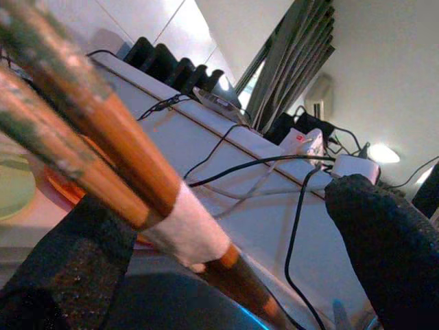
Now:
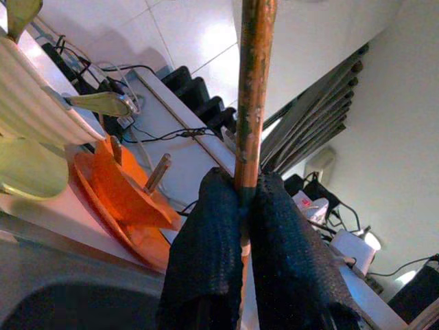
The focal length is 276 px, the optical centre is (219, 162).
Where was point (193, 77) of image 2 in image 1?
[154, 45]
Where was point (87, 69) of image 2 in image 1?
hidden
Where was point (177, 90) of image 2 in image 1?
[142, 65]
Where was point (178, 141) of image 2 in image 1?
[156, 117]
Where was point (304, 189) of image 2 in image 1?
[296, 125]
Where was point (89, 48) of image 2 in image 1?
hidden
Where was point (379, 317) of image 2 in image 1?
hidden
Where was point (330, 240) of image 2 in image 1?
[331, 168]
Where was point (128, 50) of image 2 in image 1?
[79, 38]
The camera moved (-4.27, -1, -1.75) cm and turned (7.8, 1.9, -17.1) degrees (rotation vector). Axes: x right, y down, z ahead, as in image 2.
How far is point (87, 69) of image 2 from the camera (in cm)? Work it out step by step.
Same point in image 1: hidden, so can't triangulate
Depth by eye ≈ 63.4 cm
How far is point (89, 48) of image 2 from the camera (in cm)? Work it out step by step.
Same point in image 1: hidden, so can't triangulate
Depth by eye ≈ 74.7 cm
